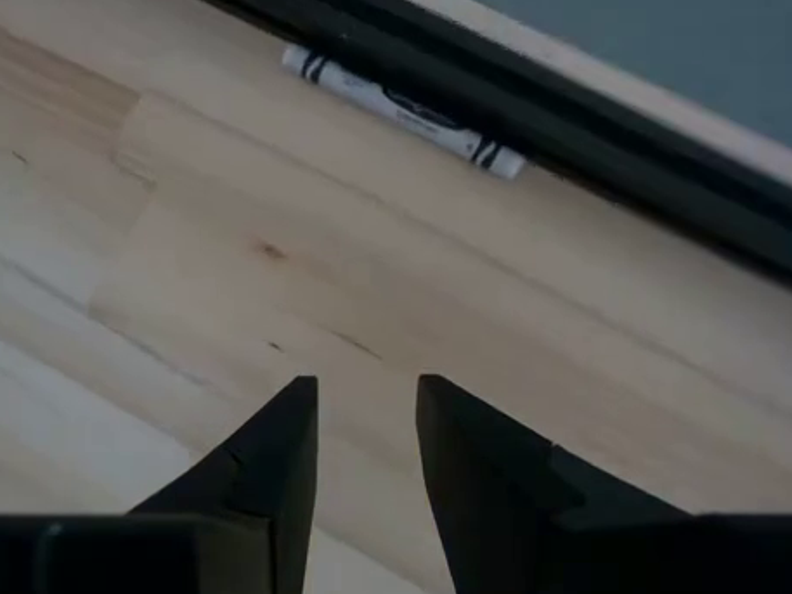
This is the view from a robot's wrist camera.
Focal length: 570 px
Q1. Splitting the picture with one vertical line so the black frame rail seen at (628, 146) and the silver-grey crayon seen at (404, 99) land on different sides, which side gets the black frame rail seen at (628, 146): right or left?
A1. right

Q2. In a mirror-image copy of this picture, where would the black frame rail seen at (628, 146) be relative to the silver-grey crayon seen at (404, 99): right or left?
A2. left

